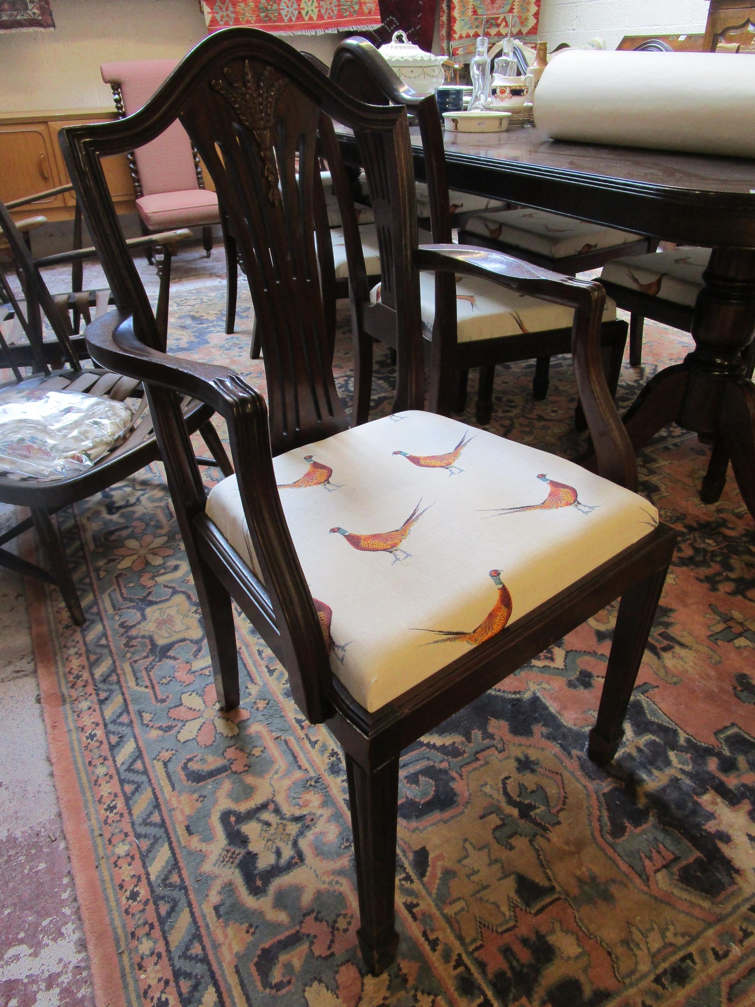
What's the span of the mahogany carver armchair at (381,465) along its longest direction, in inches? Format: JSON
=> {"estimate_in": 36.2}
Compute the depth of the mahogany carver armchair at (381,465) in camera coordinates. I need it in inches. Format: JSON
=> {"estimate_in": 34.0}
